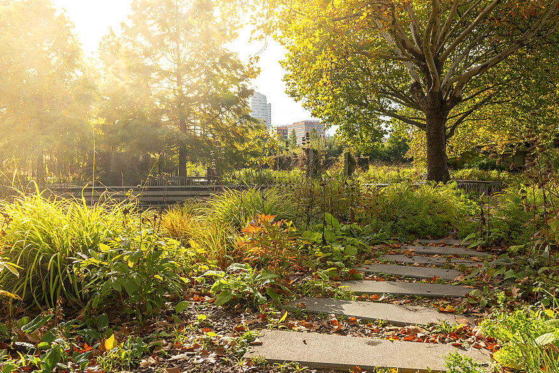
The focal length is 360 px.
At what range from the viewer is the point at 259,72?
29.5ft

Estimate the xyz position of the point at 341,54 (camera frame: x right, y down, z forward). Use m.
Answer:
(1.54, -3.26, 8.93)

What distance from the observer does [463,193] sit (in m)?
7.95

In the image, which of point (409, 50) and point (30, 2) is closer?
point (409, 50)

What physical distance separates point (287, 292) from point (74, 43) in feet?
72.4

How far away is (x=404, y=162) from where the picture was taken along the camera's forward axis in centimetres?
3311

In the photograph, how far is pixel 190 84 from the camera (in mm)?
19361

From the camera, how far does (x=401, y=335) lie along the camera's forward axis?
2673 millimetres

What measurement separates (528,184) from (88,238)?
19.6 ft

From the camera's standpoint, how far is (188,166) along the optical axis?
66.3 ft

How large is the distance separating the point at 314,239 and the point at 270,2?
20.8ft

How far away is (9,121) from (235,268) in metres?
19.3

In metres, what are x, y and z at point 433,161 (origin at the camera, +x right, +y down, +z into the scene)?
(4.31, -0.70, 9.90)

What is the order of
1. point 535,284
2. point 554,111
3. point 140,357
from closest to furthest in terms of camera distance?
point 140,357
point 535,284
point 554,111

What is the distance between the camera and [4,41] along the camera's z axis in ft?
57.8

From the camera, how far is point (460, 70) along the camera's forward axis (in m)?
11.7

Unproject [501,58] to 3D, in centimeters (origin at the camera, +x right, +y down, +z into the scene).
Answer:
(560, -324, 891)

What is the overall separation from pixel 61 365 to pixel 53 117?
19269 millimetres

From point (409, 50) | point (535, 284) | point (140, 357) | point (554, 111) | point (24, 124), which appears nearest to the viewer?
point (140, 357)

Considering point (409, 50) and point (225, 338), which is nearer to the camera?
point (225, 338)

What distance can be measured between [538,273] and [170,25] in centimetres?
2003

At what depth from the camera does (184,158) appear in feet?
63.6

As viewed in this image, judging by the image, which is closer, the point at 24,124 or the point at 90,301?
the point at 90,301
